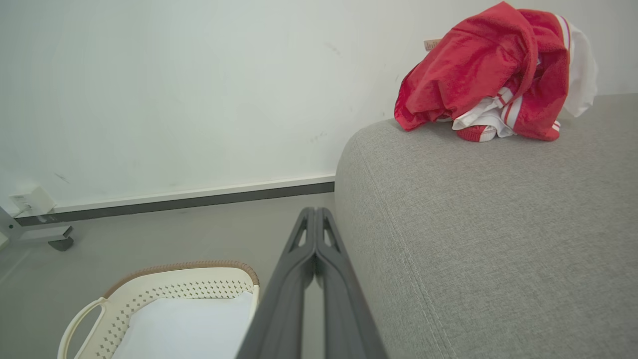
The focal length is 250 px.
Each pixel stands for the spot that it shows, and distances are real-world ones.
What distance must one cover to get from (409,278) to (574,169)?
0.681 ft

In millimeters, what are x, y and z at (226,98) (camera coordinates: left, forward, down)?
(244, 646, -269)

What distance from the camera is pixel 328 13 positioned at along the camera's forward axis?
54.2cm

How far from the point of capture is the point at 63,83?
593mm

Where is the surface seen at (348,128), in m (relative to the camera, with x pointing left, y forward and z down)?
(-0.091, 0.715, -0.208)

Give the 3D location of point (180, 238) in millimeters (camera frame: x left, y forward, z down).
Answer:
(427, 754, 123)

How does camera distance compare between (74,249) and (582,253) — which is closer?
(582,253)

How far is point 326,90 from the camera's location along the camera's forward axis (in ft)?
2.13

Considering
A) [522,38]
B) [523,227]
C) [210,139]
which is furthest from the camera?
[210,139]

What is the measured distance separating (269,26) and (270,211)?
0.51 m

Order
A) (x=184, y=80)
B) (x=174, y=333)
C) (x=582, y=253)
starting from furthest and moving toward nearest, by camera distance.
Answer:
(x=184, y=80) > (x=174, y=333) > (x=582, y=253)

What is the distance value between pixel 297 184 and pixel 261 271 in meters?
0.31

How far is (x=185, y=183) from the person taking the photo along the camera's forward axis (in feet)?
2.65

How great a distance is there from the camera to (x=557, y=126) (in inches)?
11.45

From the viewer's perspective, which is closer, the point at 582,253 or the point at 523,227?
the point at 582,253

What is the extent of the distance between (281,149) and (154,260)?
1.614ft

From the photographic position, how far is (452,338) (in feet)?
0.57

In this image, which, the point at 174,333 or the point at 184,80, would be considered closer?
the point at 174,333

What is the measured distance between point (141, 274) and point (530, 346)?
23.11 inches

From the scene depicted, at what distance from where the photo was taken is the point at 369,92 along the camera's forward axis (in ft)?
2.15

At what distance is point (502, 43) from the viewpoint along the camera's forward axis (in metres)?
0.25

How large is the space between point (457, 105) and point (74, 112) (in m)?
0.92

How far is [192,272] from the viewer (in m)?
0.48
